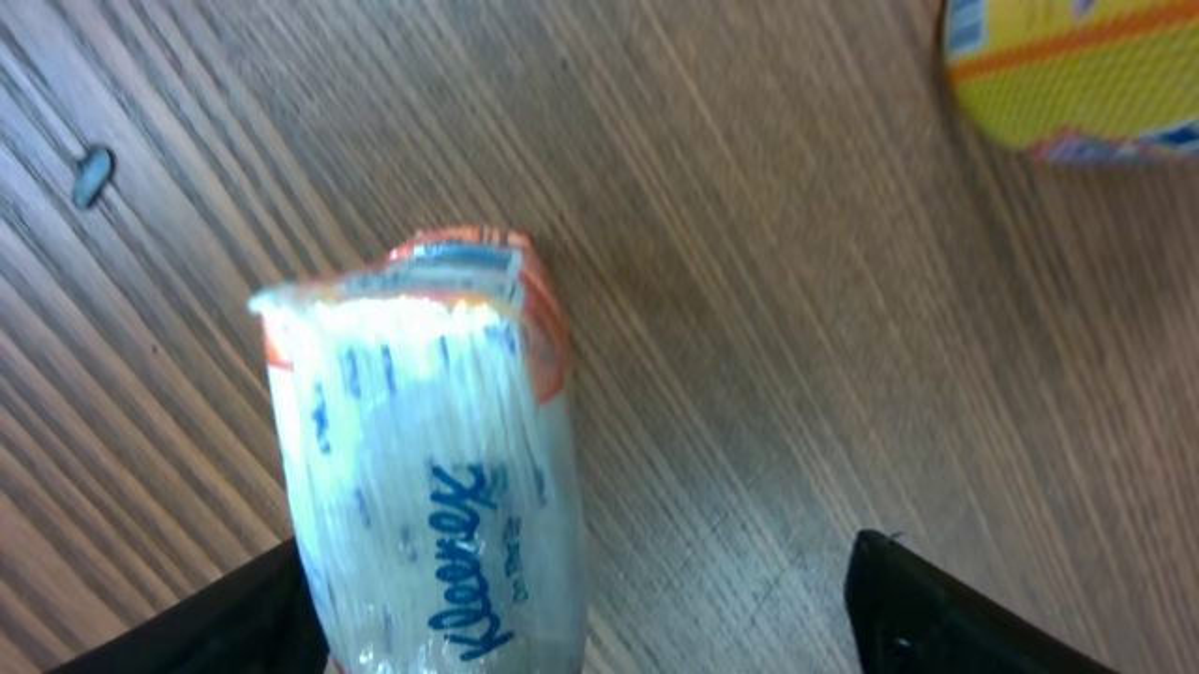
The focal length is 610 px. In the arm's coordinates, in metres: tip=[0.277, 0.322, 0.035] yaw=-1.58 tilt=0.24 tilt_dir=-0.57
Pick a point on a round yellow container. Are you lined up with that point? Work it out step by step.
Round yellow container: pixel (1072, 68)
Where the gripper would land: (569, 443)
Gap right in the image ≈ 0.078 m
Gap up in the image ≈ 0.076 m
Image right, in the arm's axes = (cos(yaw), sin(yaw)) = (cos(-1.58), sin(-1.58)) = (-0.009, -1.000)
Image up, in the arm's axes = (-sin(yaw), cos(yaw)) = (1.000, -0.009)
Move = gap right × image right + gap up × image up = 0.078 × (-0.009, -1.000) + 0.076 × (1.000, -0.009) = (0.075, -0.079) m
New position = tip + move = (0.277, 0.322) + (0.075, -0.079) = (0.352, 0.243) m
Distance to move = √(0.075² + (-0.079)²) = 0.109 m
Lined up (within 0.02 m)? 0.109 ≥ 0.02, so no
